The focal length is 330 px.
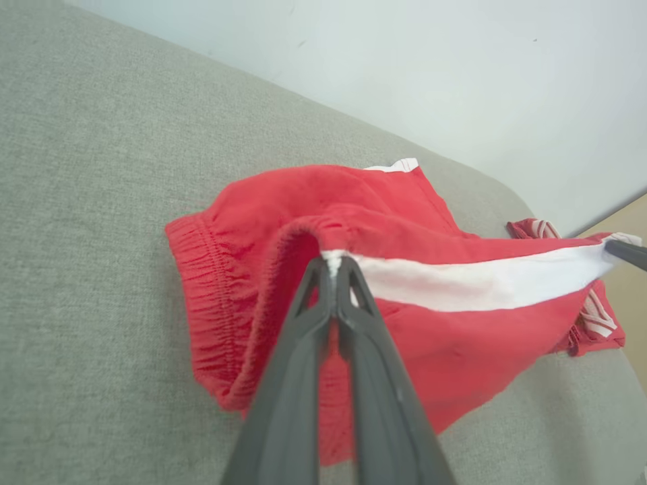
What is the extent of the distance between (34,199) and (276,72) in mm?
451

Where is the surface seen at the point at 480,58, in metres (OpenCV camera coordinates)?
(0.284, -0.332, 0.577)

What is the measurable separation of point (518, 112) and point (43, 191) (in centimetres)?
83.0

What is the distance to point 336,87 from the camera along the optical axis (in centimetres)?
56.4

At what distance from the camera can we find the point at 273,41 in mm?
479

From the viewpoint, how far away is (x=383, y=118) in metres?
0.638

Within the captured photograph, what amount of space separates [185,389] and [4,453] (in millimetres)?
63

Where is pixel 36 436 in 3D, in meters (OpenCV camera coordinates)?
(-0.104, 0.071, 0.114)

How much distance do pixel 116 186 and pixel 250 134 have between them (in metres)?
0.120

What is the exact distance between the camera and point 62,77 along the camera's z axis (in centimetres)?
20.0

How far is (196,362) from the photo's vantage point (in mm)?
145

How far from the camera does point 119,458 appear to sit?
4.86 inches

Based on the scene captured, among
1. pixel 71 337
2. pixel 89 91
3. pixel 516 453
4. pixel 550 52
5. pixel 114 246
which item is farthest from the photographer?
pixel 550 52

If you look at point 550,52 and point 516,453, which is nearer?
point 516,453

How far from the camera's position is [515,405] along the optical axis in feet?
0.874

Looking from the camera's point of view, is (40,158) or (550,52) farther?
(550,52)

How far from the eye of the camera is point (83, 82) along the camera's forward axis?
0.206 meters

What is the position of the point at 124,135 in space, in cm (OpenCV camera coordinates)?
(-12.3, -6.7, 19.7)

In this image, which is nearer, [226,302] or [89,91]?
[226,302]

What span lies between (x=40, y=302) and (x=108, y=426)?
2.30 inches

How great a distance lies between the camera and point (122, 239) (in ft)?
0.532

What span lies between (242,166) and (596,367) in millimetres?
457

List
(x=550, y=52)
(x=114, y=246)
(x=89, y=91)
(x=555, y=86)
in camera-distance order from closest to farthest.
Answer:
(x=114, y=246) → (x=89, y=91) → (x=550, y=52) → (x=555, y=86)
